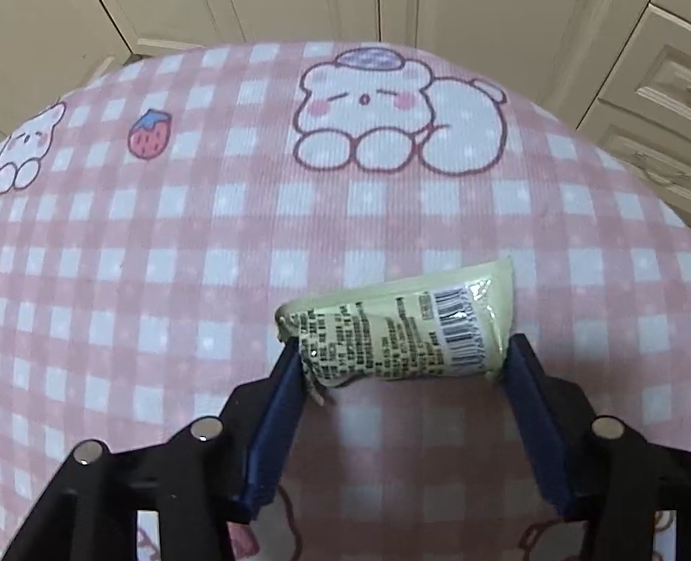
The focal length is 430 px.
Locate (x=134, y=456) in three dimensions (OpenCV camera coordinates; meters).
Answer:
(-0.047, 0.039, 0.080)

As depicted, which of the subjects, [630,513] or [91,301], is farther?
[91,301]

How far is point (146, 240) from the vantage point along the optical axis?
0.476 feet

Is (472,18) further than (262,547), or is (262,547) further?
(472,18)

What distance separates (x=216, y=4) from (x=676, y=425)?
0.988 m

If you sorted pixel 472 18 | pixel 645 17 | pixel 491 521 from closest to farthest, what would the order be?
pixel 491 521, pixel 645 17, pixel 472 18

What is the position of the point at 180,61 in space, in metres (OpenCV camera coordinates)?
(-0.081, -0.098, 0.168)

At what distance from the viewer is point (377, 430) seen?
12.0cm

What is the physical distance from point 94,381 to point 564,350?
162 millimetres

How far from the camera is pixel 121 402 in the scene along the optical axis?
0.131m

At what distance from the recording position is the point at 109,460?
73mm

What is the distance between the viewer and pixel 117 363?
0.135m

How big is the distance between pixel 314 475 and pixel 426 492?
0.110 ft

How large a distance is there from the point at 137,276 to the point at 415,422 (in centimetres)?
10.7

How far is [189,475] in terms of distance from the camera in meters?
0.070

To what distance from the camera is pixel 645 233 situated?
124mm

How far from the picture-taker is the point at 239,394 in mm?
98

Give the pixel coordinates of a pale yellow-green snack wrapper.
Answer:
(401, 337)
